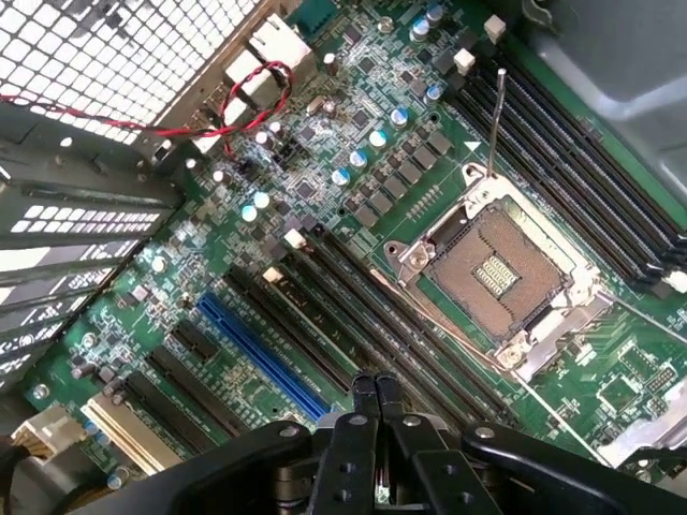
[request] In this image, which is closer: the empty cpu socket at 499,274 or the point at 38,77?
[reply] point at 38,77
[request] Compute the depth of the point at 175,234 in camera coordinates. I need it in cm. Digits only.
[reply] 22.5
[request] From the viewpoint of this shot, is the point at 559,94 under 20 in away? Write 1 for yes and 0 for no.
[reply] 1
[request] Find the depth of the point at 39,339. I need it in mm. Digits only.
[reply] 213
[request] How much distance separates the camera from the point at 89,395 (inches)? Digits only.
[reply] 9.2
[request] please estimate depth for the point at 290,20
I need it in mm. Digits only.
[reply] 202
